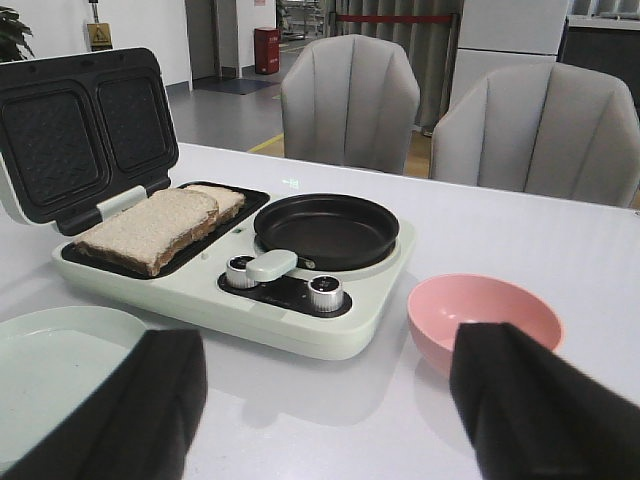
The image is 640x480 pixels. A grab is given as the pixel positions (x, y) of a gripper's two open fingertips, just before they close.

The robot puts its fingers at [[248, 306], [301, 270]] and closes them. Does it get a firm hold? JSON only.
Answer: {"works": true}

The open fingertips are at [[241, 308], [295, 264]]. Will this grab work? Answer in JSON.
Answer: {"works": true}

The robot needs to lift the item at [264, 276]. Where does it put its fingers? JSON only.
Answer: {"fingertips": [[243, 273], [307, 296]]}

